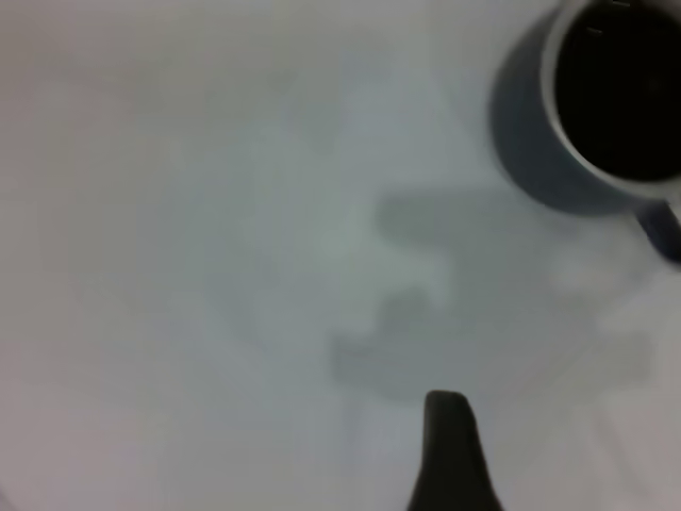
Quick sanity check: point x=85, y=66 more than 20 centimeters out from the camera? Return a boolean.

true

